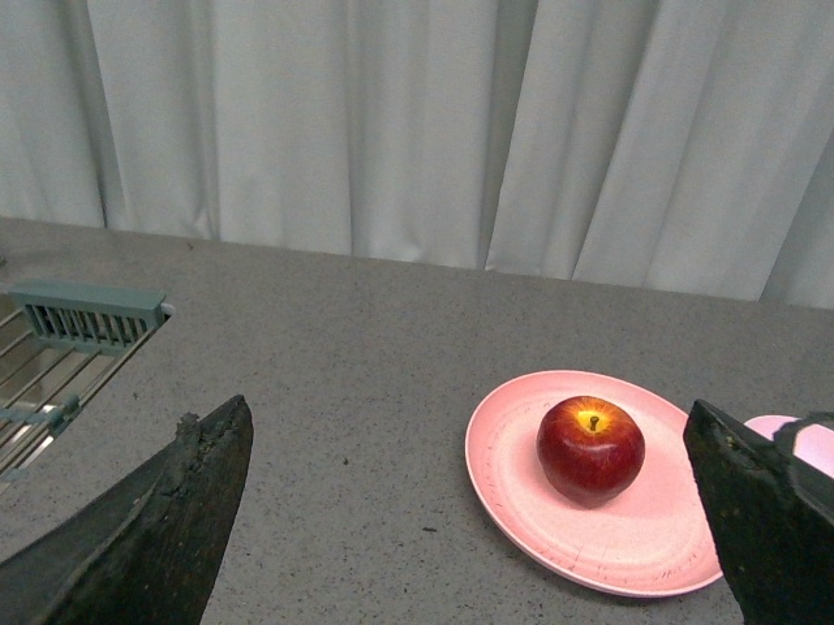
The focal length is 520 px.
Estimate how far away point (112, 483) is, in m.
0.427
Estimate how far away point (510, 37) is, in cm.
61.3
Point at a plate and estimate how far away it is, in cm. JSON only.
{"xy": [641, 546], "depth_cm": 39.5}
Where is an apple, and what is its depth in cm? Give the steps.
Position in the image: (589, 442)
Endpoints: (550, 409), (626, 486)
Size in pixels = sqrt((626 - 550)^2 + (486 - 409)^2) = 108 px
Physical size ≈ 7.9 cm
Distance from the camera = focal length * physical size / size in pixels = 520 * 7.9 / 108 = 38.0 cm
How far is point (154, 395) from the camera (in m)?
0.519
